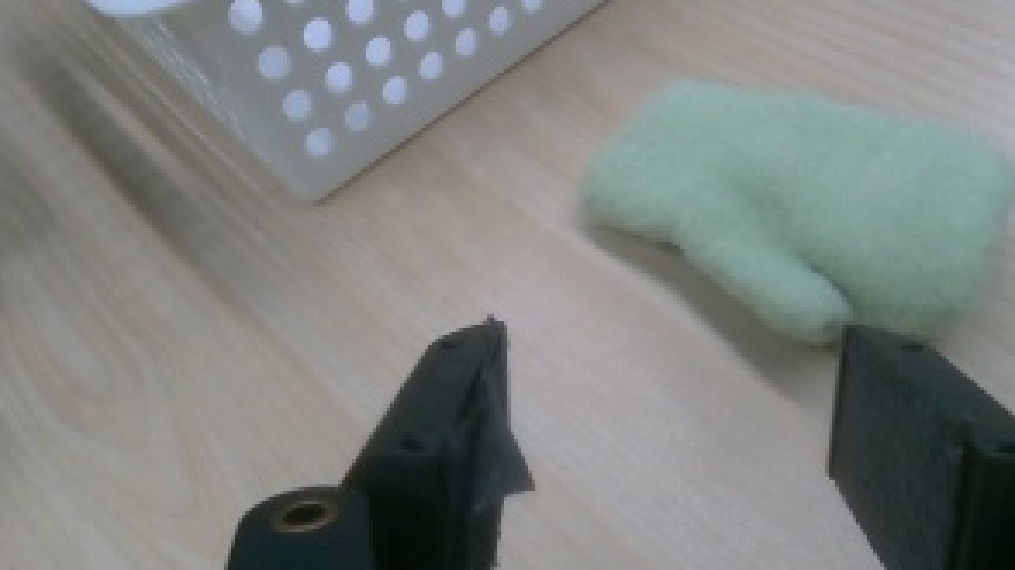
If the white basket near (333, 22) were pushed to the left in the image, would it end up nearer the photo's centre? no
Is the left half of the image free of the part of the white basket near (333, 22)? no
Would panning the wrist camera slightly left bring the green plush near (830, 202) nearer the image centre? no
